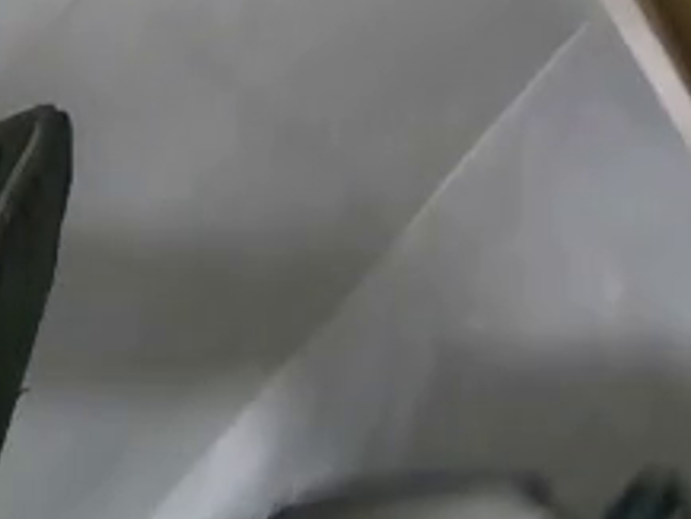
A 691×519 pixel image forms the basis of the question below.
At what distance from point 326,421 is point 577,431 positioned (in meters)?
0.231

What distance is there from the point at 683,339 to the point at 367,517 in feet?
1.051

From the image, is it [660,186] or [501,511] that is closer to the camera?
[501,511]

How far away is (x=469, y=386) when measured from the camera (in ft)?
2.805

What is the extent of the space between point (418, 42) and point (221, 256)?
230 millimetres

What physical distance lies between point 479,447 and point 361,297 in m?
0.181

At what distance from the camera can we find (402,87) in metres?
0.809

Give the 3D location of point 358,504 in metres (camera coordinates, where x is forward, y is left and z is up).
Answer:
(0.585, -0.007, -0.134)

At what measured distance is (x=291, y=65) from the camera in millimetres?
742

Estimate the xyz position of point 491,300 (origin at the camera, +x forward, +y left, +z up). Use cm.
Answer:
(86.9, -12.2, -3.3)

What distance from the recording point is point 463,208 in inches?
35.88

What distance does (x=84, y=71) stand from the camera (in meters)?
0.667

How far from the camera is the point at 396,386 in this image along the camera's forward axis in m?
0.893

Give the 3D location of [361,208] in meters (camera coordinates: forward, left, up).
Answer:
(0.877, -0.013, 0.044)

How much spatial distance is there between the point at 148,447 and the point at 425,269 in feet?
0.945

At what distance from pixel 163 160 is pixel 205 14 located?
11.8cm

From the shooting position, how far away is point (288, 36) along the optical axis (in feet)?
2.370

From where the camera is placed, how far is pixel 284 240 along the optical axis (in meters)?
0.858

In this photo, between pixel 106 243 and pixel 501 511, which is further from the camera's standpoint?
pixel 106 243

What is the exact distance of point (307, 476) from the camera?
3.010 feet
